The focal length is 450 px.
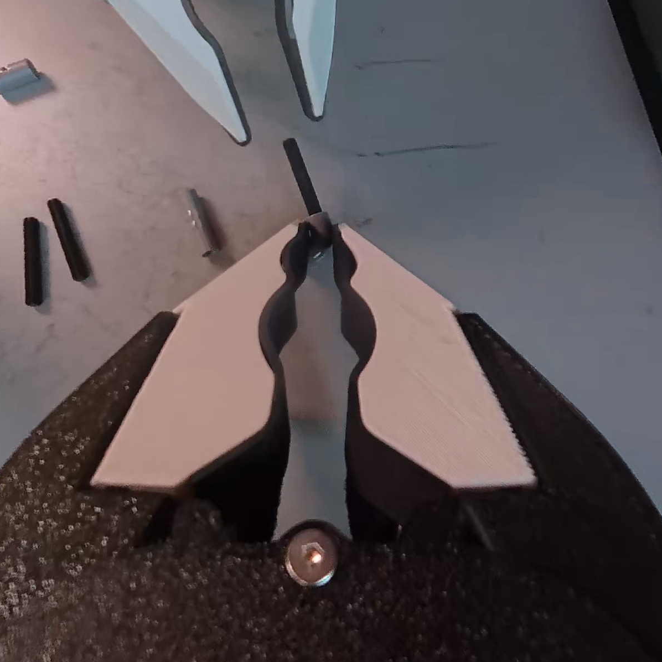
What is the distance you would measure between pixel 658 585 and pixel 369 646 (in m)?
0.04

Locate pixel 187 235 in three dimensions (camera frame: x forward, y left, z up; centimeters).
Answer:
(15.5, 5.2, 3.6)

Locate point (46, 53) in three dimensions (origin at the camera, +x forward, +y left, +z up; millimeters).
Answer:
(157, 110, 108)

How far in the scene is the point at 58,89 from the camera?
15.6 cm

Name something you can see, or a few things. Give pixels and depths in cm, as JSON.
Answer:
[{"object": "grey table", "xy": [454, 203], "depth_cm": 15.8}, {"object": "small grey connector", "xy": [320, 221], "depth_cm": 14.6}, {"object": "short black axle", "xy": [302, 177], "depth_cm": 15.3}]

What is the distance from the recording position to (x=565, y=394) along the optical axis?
0.15 metres

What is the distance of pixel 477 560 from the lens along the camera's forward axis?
2.22 inches

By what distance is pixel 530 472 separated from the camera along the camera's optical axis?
2.74 inches

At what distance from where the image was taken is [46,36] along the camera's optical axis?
15.7 cm

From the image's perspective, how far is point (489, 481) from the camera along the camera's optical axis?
0.224 feet

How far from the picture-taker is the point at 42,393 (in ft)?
0.49

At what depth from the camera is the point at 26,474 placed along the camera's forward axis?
67 mm

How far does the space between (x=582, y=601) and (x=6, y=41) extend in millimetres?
233
